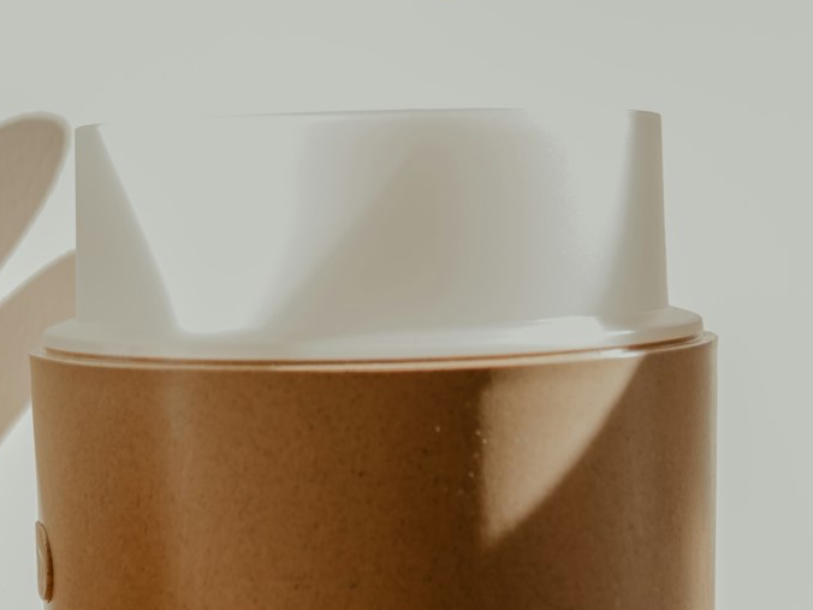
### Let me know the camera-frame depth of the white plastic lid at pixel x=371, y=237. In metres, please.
About 0.352 metres from the camera.

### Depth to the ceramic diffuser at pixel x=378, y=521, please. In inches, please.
That's 13.5 inches.

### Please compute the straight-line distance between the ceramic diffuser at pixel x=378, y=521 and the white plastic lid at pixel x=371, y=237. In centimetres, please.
Somewhere around 4.4 centimetres.

